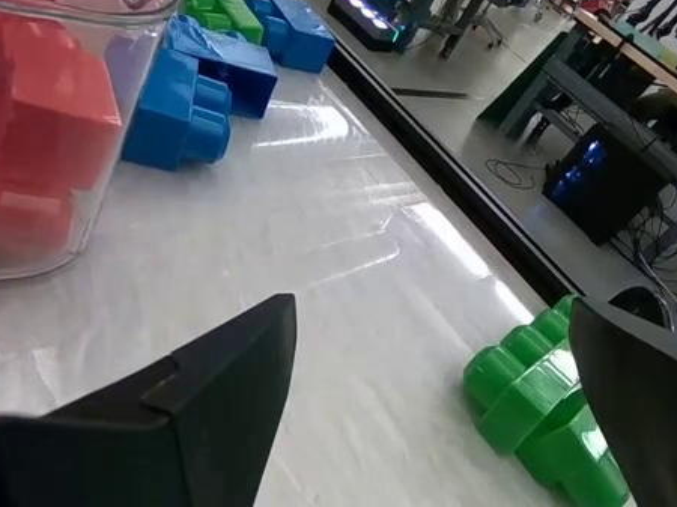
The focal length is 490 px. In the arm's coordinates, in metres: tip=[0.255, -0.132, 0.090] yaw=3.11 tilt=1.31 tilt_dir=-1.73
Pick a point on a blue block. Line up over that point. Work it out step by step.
Blue block: pixel (178, 133)
Going straight down, the gripper lands at: (292, 500)
Offset right in the image ≈ -0.092 m
Offset up in the image ≈ 0.137 m
Image right, in the arm's axes = (cos(yaw), sin(yaw)) = (cos(3.11), sin(3.11)) = (-1.000, 0.032)
Image up, in the arm's axes = (-sin(yaw), cos(yaw)) = (-0.032, -1.000)
Move = offset right × image right + offset up × image up = -0.092 × (-1.000, 0.032) + 0.137 × (-0.032, -1.000) = (0.088, -0.140) m
Target = tip + move = (0.255, -0.132) + (0.088, -0.140) = (0.343, -0.272) m
Length of the move = √(0.088² + (-0.140)²) = 0.165 m
Lined up before moving (within 0.02 m)? 0.165 ≥ 0.02, so no
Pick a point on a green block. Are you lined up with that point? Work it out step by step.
Green block: pixel (232, 5)
Going straight down, the gripper lands at: (292, 500)
Offset right in the image ≈ -0.113 m
Offset up in the image ≈ 0.296 m
Image right, in the arm's axes = (cos(yaw), sin(yaw)) = (cos(3.11), sin(3.11)) = (-1.000, 0.032)
Image up, in the arm's axes = (-sin(yaw), cos(yaw)) = (-0.032, -1.000)
Move = offset right × image right + offset up × image up = -0.113 × (-1.000, 0.032) + 0.296 × (-0.032, -1.000) = (0.104, -0.300) m
Target = tip + move = (0.255, -0.132) + (0.104, -0.300) = (0.359, -0.432) m
Length of the move = √(0.104² + (-0.300)²) = 0.318 m
Lined up (within 0.02 m)? 0.318 ≥ 0.02, so no
